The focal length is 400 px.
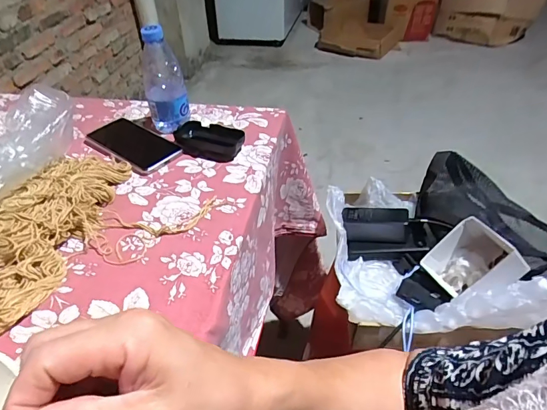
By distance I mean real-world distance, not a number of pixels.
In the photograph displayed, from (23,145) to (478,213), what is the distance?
780 millimetres

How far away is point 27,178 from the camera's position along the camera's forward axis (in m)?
0.505

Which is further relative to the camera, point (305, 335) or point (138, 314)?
point (305, 335)

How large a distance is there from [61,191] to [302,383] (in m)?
0.401

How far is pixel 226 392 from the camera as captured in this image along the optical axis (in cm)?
20.4

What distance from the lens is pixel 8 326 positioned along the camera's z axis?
0.382 meters

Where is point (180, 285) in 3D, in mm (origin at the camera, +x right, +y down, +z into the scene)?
(-100, 86, 423)

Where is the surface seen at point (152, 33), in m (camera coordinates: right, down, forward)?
(-0.178, -0.252, 0.577)

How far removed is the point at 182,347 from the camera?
19.9cm

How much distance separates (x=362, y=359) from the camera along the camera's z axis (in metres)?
0.339

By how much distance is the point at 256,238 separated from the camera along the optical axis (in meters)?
0.549

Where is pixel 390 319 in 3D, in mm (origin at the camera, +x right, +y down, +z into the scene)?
(177, 174, 612)

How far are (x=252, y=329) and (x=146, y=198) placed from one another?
0.825 ft

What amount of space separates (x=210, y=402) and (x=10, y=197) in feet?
1.349

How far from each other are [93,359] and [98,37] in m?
2.291

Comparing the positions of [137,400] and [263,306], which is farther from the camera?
[263,306]

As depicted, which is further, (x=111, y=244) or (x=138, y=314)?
(x=111, y=244)

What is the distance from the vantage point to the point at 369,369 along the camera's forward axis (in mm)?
324

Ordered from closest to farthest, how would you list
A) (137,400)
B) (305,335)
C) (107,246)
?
(137,400)
(107,246)
(305,335)

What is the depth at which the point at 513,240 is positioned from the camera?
2.437 feet

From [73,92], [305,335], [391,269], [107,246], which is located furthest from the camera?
[73,92]

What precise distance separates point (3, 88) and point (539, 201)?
7.078ft

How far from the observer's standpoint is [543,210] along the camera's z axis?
1645 mm
